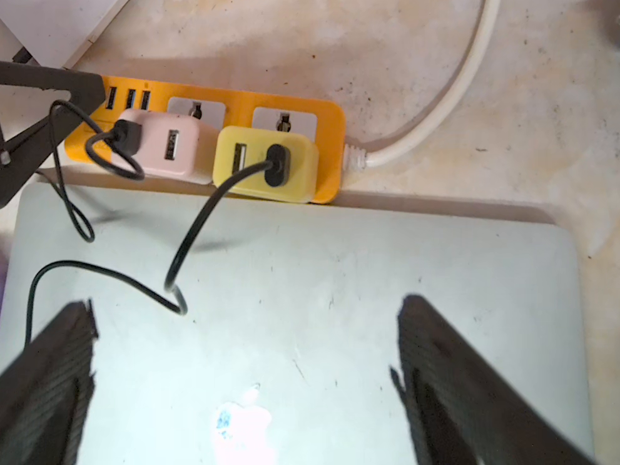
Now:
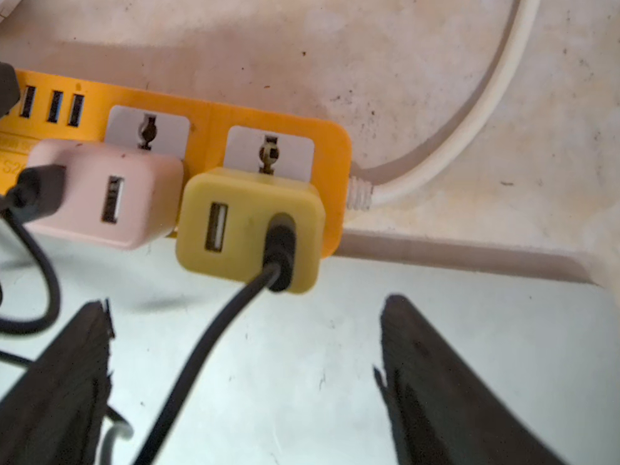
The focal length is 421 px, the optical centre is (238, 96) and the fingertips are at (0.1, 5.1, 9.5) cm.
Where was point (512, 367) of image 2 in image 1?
[485, 291]
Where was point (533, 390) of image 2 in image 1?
[503, 310]
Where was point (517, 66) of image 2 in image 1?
[484, 54]
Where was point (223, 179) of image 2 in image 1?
[243, 129]
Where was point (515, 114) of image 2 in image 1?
[485, 94]
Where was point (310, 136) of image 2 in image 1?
[314, 112]
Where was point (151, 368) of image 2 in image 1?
[201, 293]
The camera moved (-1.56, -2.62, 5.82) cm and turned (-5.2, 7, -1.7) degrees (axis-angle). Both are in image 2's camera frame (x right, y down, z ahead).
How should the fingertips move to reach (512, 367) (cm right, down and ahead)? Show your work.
In image 1: (485, 291)
Lens distortion: small
Without the rotation = (485, 291) rotated by (5.2, -7, 1.7) degrees = (408, 242)
Shift in y = 242 − 367 = -125 px
Pixels from centre = 242 − 96 = 146 px
Depth = (focal length × move down − pixels from centre × move ahead) ÷ shift = (421 × (-2.62) − 146 × 5.82) ÷ (-125) = (-1103.02 − 849.72) ÷ (-125) = -1952.74 ÷ (-125) = 15.6 cm
Right of the camera ≈ 10.2 cm
Down from the camera ≈ 9.4 cm
Offset = (right, down, depth) − fingertips = (10.2, 9.4, 15.6) − (0.1, 5.1, 9.5) = (10.1, 4.3, 6.1) cm
Between the fingers? no
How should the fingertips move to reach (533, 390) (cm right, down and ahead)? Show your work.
In image 1: (503, 310)
Lens distortion: small
Without the rotation = (503, 310) rotated by (5.2, -7, 1.7) degrees = (422, 259)
Shift in y = 259 − 390 = -131 px
Pixels from centre = 259 − 96 = 163 px
Depth = (focal length × move down − pixels from centre × move ahead) ÷ shift = (421 × (-2.62) − 163 × 5.82) ÷ (-131) = (-1103.02 − 948.66) ÷ (-131) = -2051.68 ÷ (-131) = 15.7 cm
Right of the camera ≈ 11.0 cm
Down from the camera ≈ 10.3 cm
Offset = (right, down, depth) − fingertips = (11.0, 10.3, 15.7) − (0.1, 5.1, 9.5) = (10.9, 5.2, 6.2) cm
Between the fingers? no
